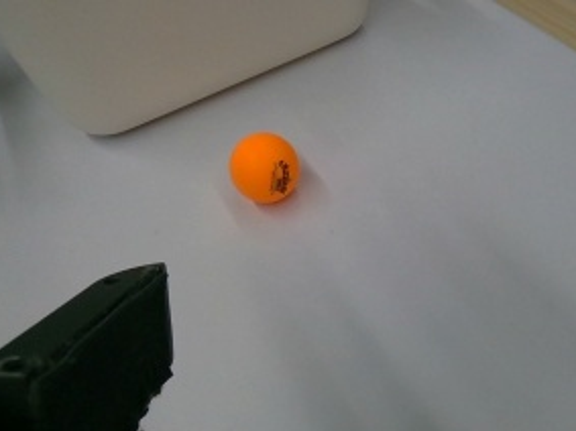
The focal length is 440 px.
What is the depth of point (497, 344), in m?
0.215
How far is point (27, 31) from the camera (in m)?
0.230
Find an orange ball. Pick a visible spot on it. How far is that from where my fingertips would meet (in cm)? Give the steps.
Where the fingertips would meet: at (376, 269), depth: about 11.2 cm
Orange ball: at (265, 163), depth: about 24.2 cm
Ahead = object depth - fingertip depth = 24.2 - 11.2 = 13.0 cm
Right of the fingertips: about -5.0 cm
Down from the fingertips: about -5.0 cm
Distance = sqrt(ahead^2 + right^2 + down^2) = sqrt(13.0^2 + (-5.0)^2 + (-5.0)^2) = 14.8 cm
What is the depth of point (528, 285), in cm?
23.2
